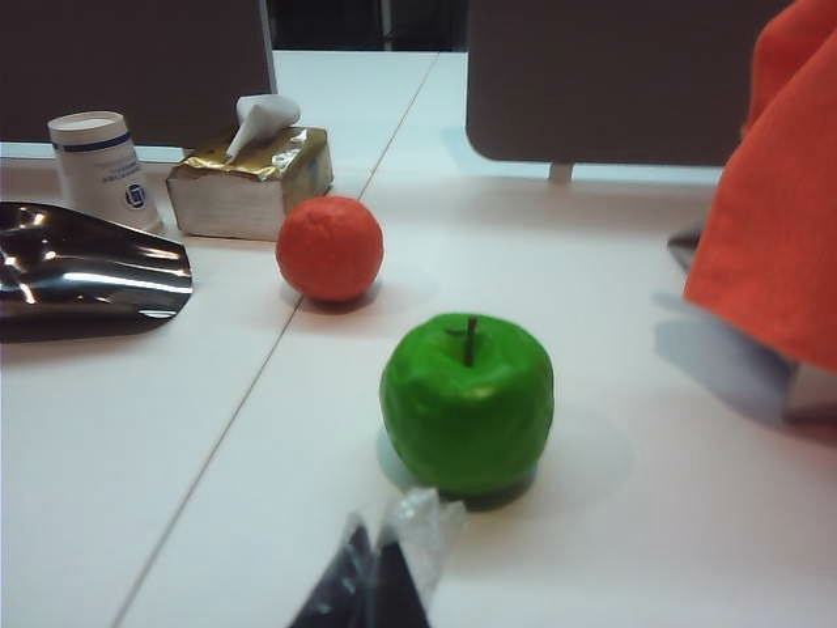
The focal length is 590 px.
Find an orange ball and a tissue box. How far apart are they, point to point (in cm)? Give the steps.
Orange ball: pixel (330, 247), depth ~ 38.1 cm
Tissue box: pixel (247, 185), depth ~ 48.2 cm
Gap in the image plane ~ 10.4 cm
Depth gap = 48.2 - 38.1 = 10.1 cm
Distance = sqrt(gap in the image plane**2 + depth gap**2) = sqrt(10.4**2 + 10.1**2) = 14.5 cm
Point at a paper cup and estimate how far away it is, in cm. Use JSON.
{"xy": [105, 168], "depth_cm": 46.2}
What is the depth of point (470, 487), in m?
0.256
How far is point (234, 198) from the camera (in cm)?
49.0
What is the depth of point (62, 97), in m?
0.633
